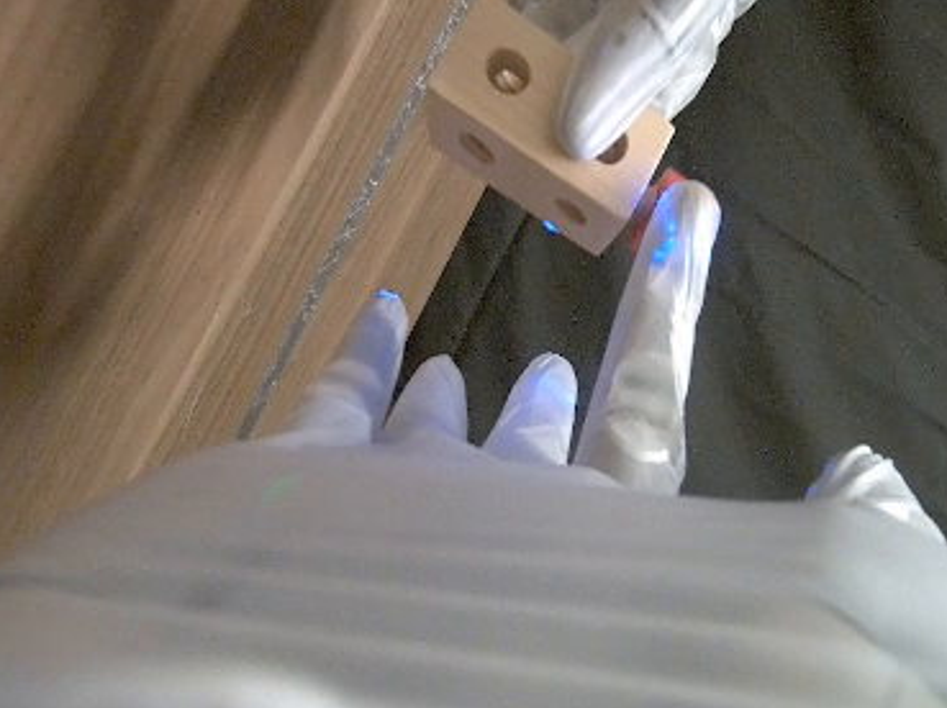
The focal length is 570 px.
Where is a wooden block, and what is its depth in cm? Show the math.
Pixel: (506, 62)
Edge pixels: (442, 56), (640, 194)
Span in pixels = sqrt((640 - 442)^2 + (194 - 56)^2) = 241 px
Physical span ≈ 5.3 cm
Distance = focal length * physical span / span in pixels = 570 * 5.3 / 241 = 12.5 cm
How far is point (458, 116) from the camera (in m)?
0.130
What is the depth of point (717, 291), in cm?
64.9
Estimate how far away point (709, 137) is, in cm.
65.0
